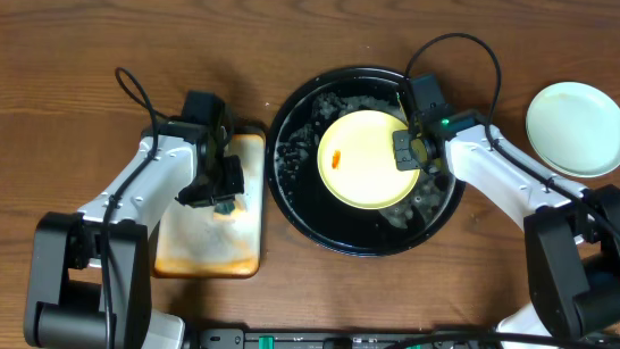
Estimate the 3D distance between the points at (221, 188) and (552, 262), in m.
0.49
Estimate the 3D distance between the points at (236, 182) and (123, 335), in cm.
37.9
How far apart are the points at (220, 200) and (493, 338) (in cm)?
44.0
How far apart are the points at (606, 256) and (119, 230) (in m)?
0.45
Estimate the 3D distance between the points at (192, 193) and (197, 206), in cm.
2.4
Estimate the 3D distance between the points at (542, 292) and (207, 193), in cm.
47.9
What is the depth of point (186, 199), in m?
0.81
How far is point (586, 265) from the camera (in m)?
0.48
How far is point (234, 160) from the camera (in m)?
0.81
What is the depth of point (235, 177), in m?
0.81
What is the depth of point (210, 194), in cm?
79.1
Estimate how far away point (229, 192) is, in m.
0.80
